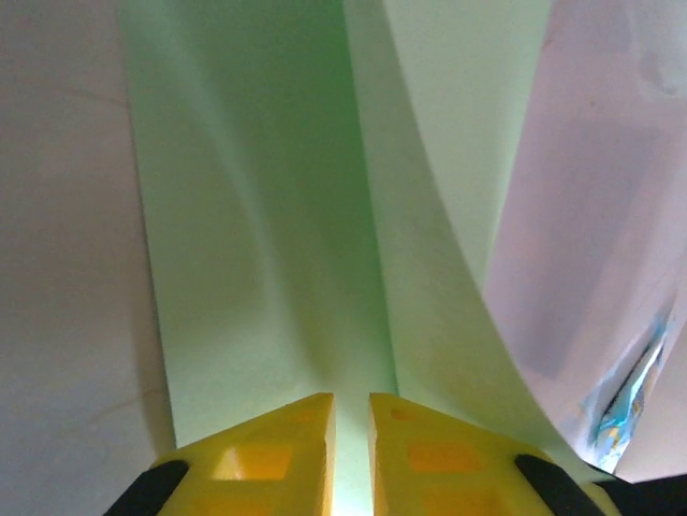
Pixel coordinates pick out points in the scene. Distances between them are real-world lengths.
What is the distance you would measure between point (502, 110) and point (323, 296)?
0.069m

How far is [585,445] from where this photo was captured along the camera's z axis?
362 millimetres

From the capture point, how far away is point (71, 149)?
5.3 centimetres

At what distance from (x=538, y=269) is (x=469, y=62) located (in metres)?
0.095

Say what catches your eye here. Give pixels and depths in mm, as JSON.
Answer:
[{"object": "paper", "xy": [258, 214], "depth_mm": 73}]

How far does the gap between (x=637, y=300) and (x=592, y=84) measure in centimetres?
22.3

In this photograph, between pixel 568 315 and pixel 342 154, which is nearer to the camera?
pixel 342 154

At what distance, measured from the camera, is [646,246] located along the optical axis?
263mm

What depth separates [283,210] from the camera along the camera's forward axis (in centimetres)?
7.6

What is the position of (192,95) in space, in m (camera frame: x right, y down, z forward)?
(-0.022, -0.023, 0.060)

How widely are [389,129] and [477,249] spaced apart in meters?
0.056

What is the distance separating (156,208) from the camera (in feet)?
0.204

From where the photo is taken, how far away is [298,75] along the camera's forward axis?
0.228 ft

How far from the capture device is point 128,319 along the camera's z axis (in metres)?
0.065

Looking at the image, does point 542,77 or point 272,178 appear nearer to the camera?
point 272,178

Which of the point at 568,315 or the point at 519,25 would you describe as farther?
the point at 568,315

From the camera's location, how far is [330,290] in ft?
0.295

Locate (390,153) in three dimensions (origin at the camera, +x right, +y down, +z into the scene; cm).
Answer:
(1.0, -2.2, 8.9)
